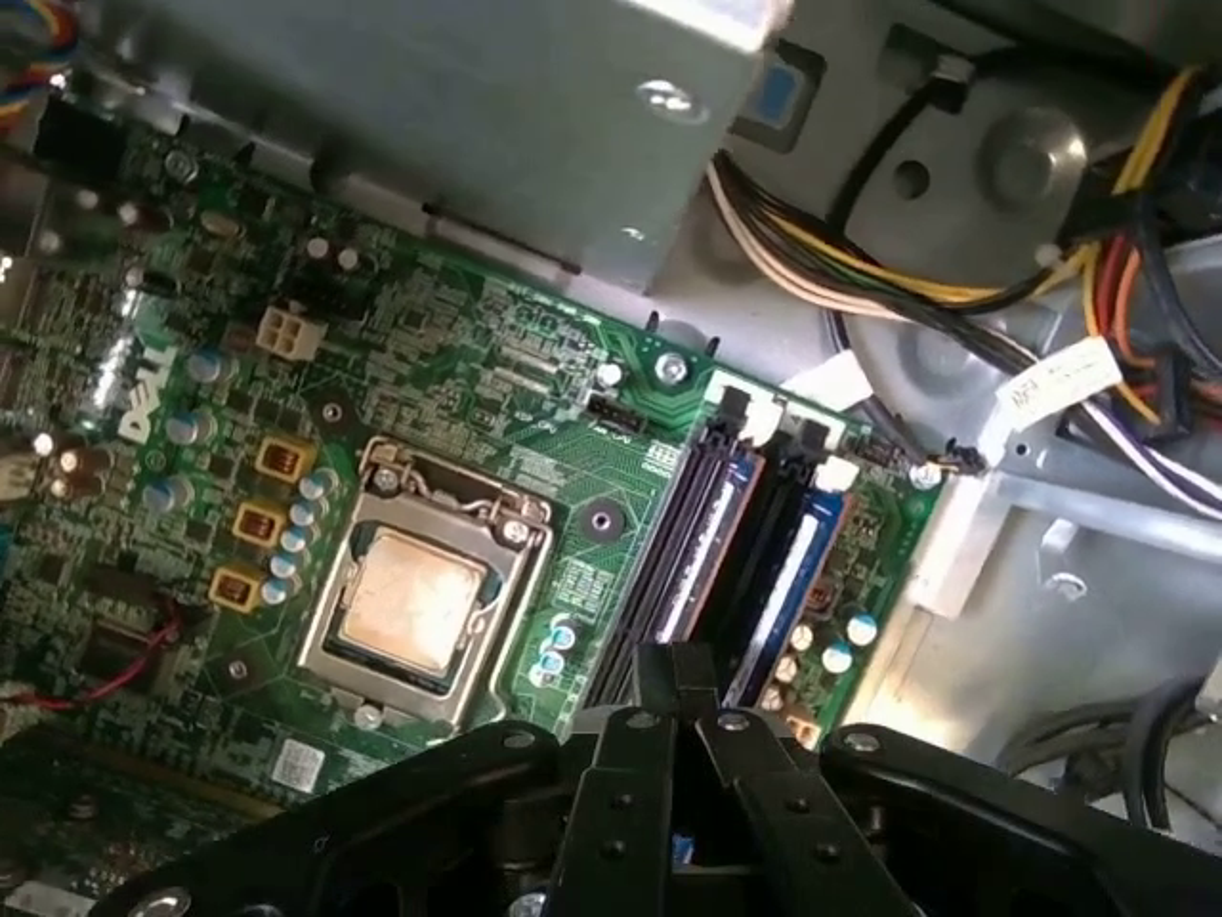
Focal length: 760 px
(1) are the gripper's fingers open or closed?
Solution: the fingers are closed together at the tips.
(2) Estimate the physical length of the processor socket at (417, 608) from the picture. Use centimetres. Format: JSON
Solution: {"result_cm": 7.1}
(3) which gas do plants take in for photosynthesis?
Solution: carbon dioxide
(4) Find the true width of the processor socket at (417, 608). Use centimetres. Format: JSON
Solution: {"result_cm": 5.1}
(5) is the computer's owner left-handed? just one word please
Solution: unknown
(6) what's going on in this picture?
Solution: a black gripper is reaching over a green circuit board inside an open metal computer case, with bundles of coloured cables off to the right.
